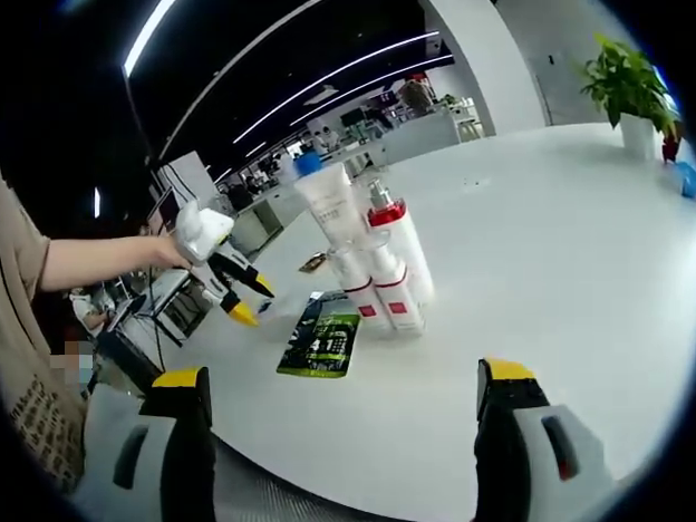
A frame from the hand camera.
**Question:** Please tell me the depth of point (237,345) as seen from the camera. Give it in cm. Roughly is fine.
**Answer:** 38 centimeters

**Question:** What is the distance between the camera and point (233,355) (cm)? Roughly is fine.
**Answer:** 36 centimeters

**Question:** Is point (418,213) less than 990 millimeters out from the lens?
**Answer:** Yes

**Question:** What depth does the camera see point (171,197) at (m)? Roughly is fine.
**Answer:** 0.55 meters

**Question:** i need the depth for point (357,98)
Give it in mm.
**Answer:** 4253 millimeters

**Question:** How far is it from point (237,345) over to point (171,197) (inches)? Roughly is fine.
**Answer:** 20 inches

